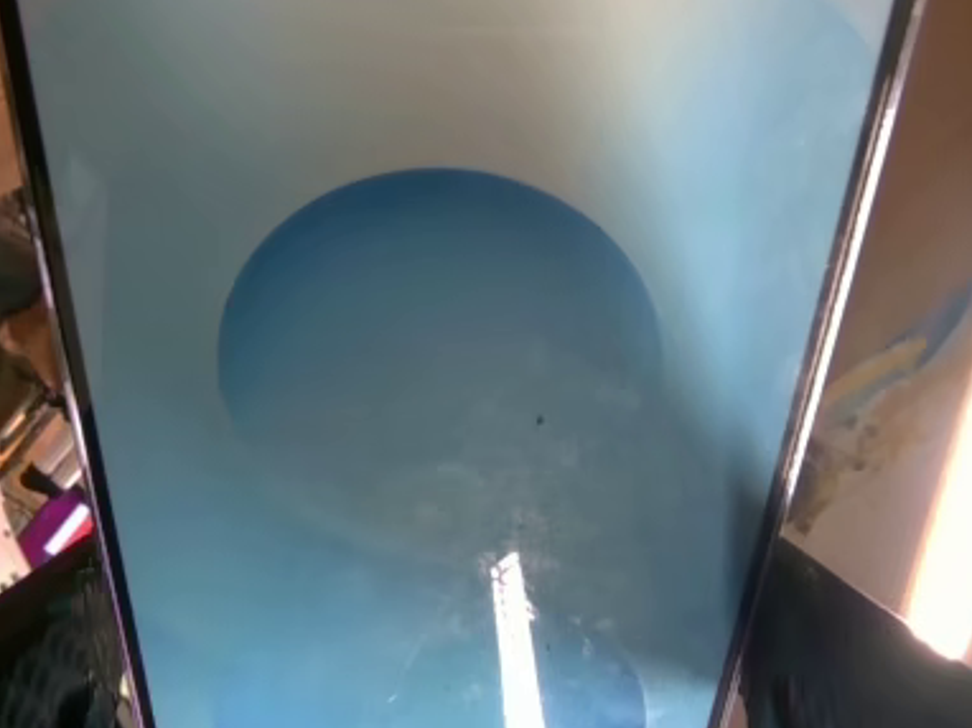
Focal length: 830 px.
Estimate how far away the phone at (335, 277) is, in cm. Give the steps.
Actual size ≈ 7.1 cm
Endpoints: (47, 277), (846, 277)
Size in pixels = 846 - 47 = 799 px
Distance = focal length × actual size / size in pixels = 830 × 7.1 / 799 = 7.4 cm
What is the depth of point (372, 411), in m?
0.079
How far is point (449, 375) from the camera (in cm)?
7.8
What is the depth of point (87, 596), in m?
0.082
